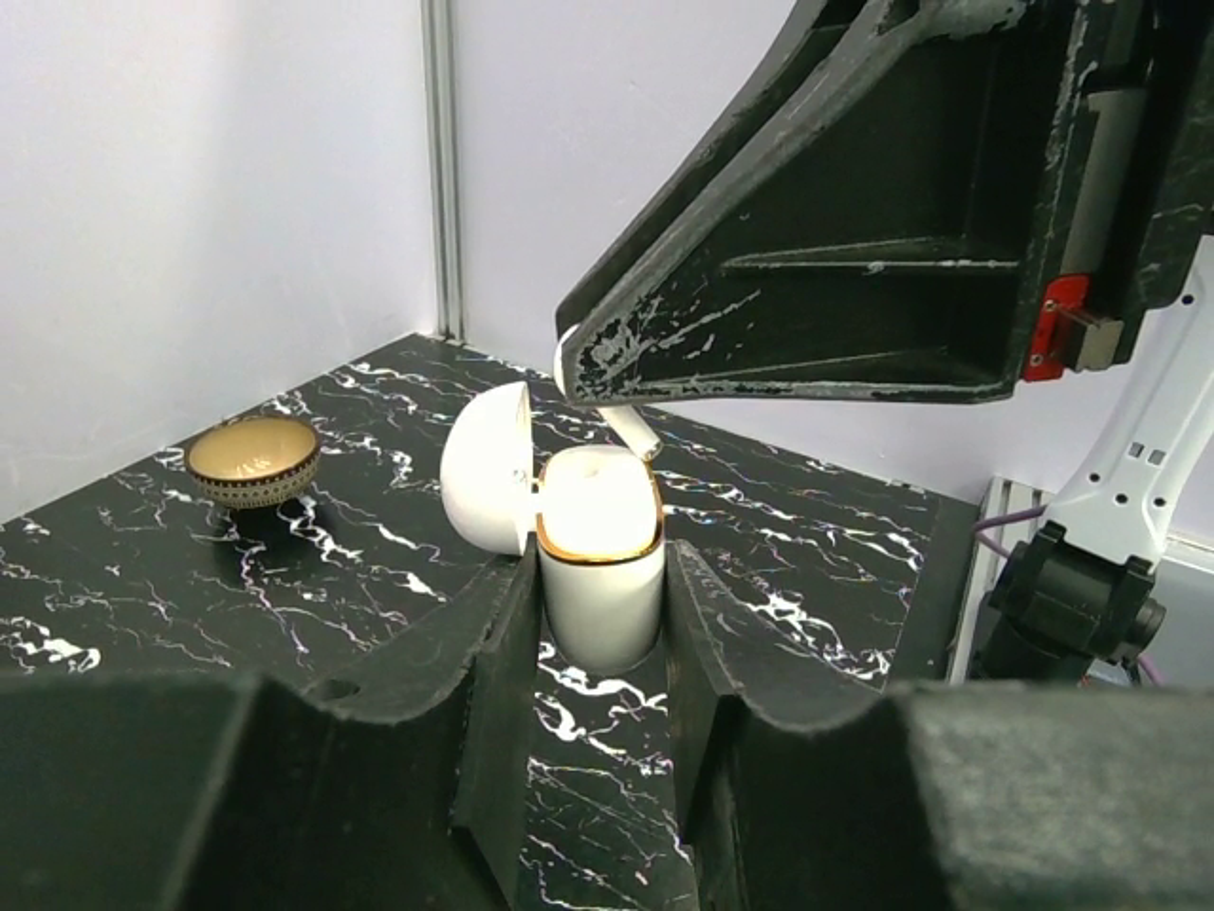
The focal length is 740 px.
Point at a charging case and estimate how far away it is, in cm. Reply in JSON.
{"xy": [592, 511], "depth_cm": 12.8}
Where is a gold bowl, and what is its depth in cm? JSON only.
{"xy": [251, 464], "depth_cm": 67.1}
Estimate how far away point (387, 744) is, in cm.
4.4
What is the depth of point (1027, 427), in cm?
76.5
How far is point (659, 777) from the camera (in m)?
0.470
